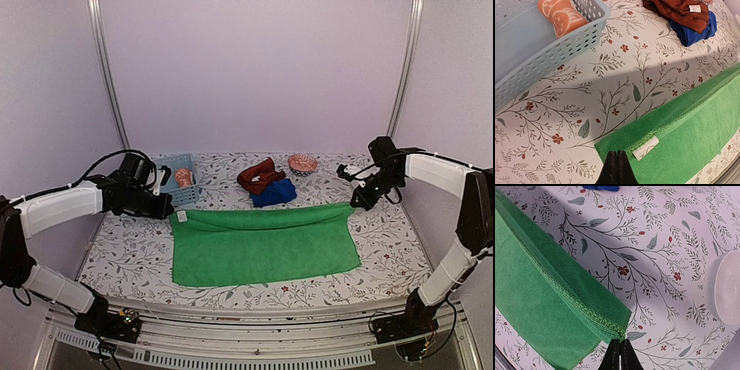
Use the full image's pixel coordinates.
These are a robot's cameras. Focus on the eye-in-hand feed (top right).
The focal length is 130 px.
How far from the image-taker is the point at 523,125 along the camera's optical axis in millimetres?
184

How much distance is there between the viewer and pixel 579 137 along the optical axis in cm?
20.0

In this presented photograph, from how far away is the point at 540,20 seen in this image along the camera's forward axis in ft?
0.737

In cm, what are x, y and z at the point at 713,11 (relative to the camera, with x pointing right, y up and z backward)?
(41.1, 33.1, -37.4)

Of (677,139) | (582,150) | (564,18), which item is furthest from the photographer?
(677,139)

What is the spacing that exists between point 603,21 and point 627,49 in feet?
0.295

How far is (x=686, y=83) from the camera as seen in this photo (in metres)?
0.259

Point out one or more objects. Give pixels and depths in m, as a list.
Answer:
- green towel (694, 138): 0.223 m
- table (621, 99): 0.225 m

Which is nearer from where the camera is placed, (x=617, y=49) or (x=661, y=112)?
(x=661, y=112)

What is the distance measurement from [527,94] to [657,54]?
266 mm

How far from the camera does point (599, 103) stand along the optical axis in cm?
21.8

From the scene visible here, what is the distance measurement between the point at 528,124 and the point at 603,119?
135 mm

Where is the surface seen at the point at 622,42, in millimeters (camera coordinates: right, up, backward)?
(13, 95, -250)

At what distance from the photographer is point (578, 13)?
0.622ft

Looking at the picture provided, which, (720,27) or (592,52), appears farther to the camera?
(720,27)

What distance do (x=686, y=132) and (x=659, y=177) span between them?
10.2 centimetres

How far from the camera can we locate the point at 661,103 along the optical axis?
0.238 m

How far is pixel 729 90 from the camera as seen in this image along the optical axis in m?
0.248
